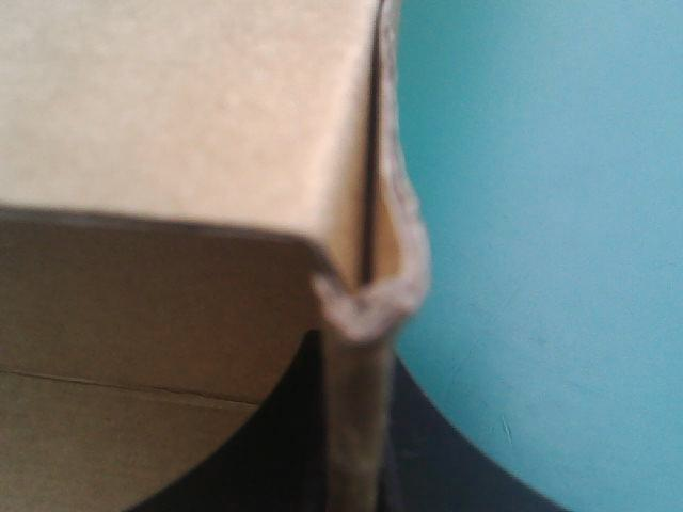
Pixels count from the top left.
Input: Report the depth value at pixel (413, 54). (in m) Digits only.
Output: 0.311
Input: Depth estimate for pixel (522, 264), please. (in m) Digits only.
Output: 0.234
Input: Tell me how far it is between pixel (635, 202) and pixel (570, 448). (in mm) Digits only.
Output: 108
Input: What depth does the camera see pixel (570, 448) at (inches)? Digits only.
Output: 7.7
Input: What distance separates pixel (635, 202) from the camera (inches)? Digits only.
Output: 9.1
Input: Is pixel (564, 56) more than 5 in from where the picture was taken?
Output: Yes
